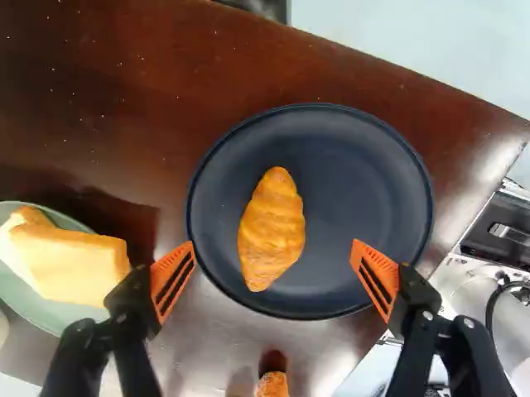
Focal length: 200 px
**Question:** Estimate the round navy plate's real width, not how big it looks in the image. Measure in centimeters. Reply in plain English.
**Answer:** I'd say 24.9cm.

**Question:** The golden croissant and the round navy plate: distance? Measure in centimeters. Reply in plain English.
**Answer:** Estimated: 10.1cm.

